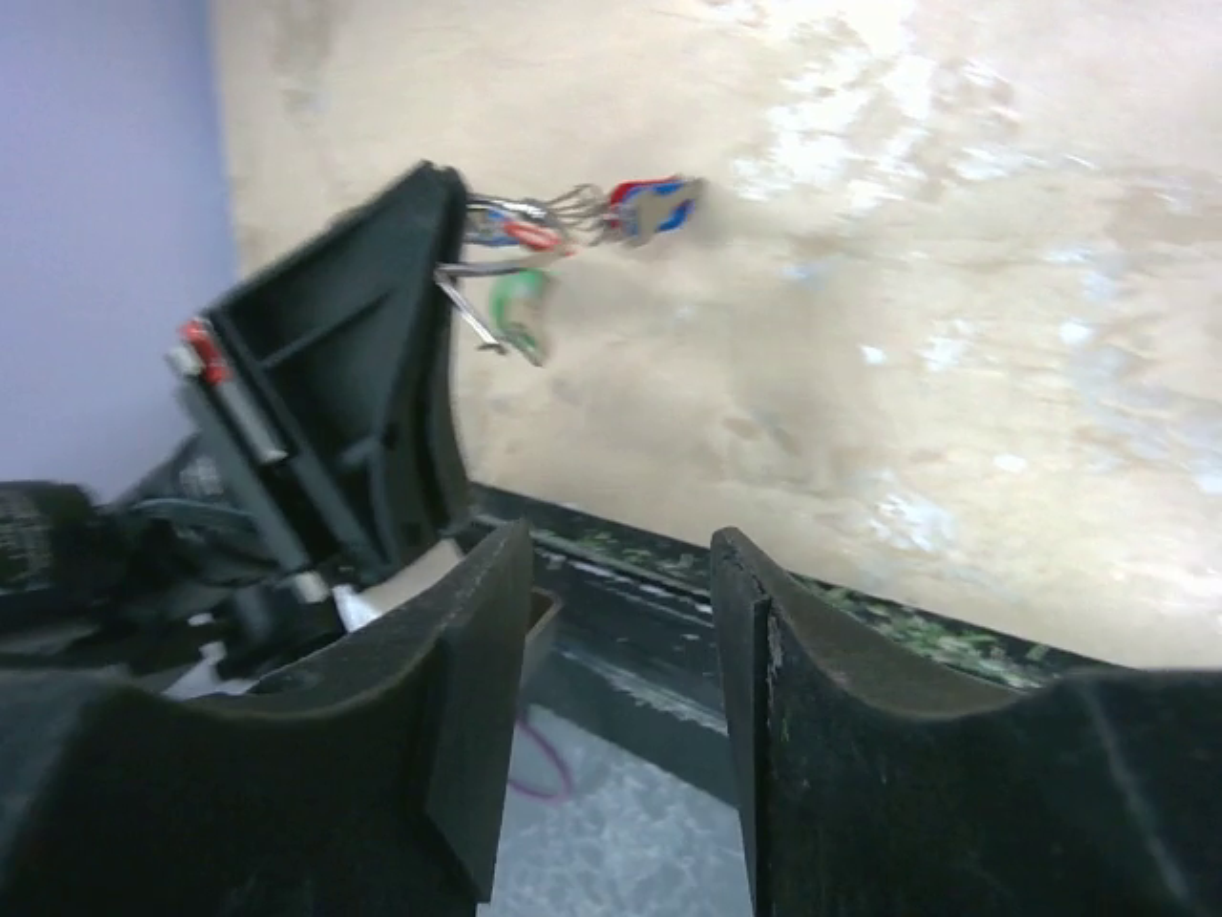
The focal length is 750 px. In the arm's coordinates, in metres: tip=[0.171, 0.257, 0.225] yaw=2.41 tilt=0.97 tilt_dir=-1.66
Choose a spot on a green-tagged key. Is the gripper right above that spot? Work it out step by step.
Green-tagged key: pixel (516, 306)
Spot straight below the gripper: (962, 440)
Gap right in the image ≈ -0.256 m
Gap up in the image ≈ 0.062 m
Image right, in the arm's axes = (cos(yaw), sin(yaw)) = (cos(2.41), sin(2.41)) = (-0.744, 0.668)
Image up, in the arm's axes = (-sin(yaw), cos(yaw)) = (-0.668, -0.744)
Move = gap right × image right + gap up × image up = -0.256 × (-0.744, 0.668) + 0.062 × (-0.668, -0.744) = (0.149, -0.217) m
Target = tip + move = (0.171, 0.257) + (0.149, -0.217) = (0.320, 0.040) m
Distance to move = √(0.149² + (-0.217)²) = 0.263 m
Lined up (within 0.02 m)? 0.263 ≥ 0.02, so no
